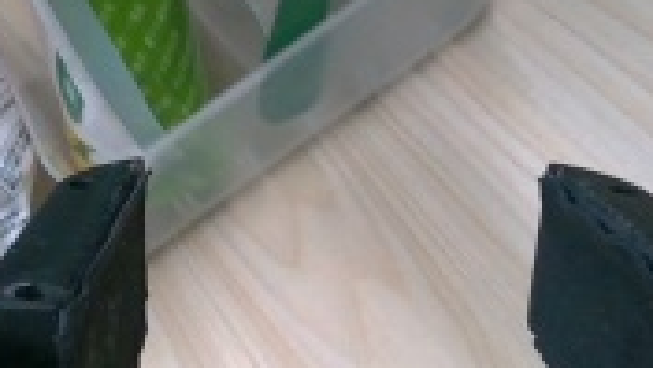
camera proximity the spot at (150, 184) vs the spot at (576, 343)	the spot at (576, 343)
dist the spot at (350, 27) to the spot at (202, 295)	10.0 cm
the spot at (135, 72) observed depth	22.9 cm
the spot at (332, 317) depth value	25.0 cm
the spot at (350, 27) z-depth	24.9 cm
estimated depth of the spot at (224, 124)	24.6 cm
